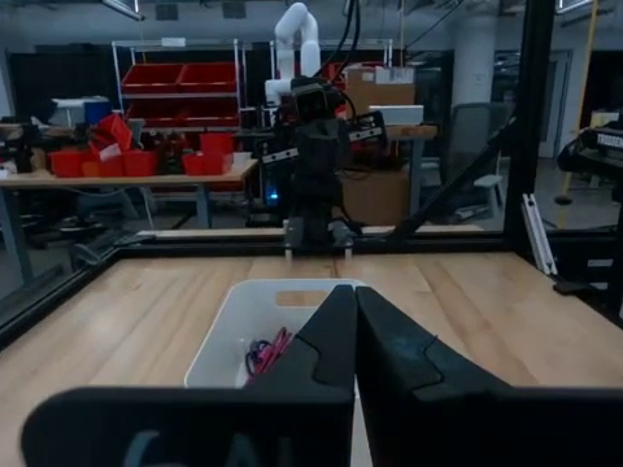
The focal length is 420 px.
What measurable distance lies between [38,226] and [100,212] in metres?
0.585

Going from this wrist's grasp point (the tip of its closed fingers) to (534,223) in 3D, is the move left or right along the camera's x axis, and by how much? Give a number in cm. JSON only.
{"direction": "right", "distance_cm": 37.4}

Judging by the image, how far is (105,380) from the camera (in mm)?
421

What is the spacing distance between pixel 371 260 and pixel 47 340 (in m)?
0.496

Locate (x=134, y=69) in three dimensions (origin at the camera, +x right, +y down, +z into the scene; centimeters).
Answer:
(-172.4, -159.8, 412.2)

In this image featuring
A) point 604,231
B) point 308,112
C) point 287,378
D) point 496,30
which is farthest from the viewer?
point 496,30

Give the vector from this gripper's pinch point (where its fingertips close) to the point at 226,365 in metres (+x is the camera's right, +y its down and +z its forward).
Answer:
(-0.091, 0.101, 0.277)

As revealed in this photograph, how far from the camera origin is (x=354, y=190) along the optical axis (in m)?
2.552

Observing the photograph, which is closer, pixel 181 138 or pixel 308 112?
pixel 308 112

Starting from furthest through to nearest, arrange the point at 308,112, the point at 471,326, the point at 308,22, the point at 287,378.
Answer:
1. the point at 308,22
2. the point at 308,112
3. the point at 471,326
4. the point at 287,378

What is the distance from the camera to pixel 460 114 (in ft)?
10.273

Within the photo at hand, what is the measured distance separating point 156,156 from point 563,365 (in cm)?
220.7

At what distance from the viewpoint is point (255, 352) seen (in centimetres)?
43.5

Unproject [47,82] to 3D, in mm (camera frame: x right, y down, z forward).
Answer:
(-2826, -1618, 4534)

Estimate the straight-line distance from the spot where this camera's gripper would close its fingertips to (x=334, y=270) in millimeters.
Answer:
595

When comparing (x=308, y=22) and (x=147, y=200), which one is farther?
(x=147, y=200)

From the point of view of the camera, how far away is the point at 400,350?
7.1 cm

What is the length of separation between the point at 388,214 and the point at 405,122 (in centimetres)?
55.1

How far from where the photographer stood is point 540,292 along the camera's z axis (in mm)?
600

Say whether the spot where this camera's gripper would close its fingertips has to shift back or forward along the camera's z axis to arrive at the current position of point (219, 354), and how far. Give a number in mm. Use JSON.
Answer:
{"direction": "forward", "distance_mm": 263}

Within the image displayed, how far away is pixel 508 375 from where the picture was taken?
414 millimetres

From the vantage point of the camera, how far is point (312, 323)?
8.2 centimetres

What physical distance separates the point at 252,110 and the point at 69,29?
2377 mm

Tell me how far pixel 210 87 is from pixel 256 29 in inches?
37.22

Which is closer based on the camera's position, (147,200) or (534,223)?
(534,223)

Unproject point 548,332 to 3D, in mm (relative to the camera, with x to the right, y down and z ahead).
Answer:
(282, 118, 490)

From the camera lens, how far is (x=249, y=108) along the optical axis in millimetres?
4032
